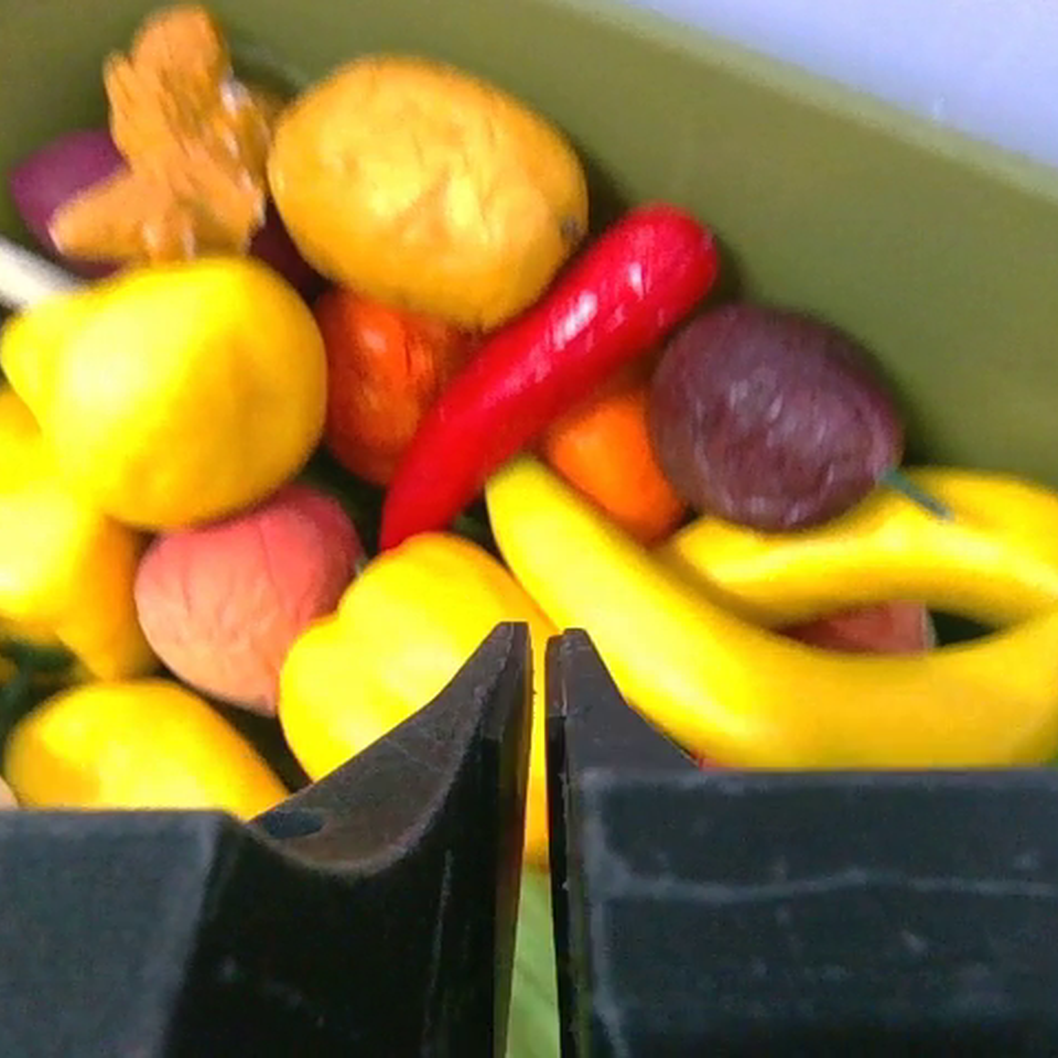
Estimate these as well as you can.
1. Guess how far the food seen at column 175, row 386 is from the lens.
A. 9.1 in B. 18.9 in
A
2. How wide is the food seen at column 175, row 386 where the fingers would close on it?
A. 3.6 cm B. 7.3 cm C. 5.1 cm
B
